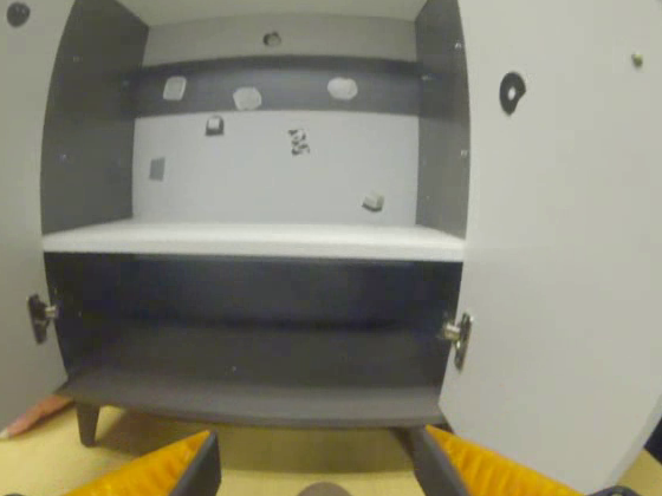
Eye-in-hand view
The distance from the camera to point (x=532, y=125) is 237 mm.
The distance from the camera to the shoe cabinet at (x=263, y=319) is 617 mm.
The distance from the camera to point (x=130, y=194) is 617 mm.
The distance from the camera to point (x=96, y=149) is 479 mm.
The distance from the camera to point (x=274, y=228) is 508 mm.
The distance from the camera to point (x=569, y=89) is 187 mm.
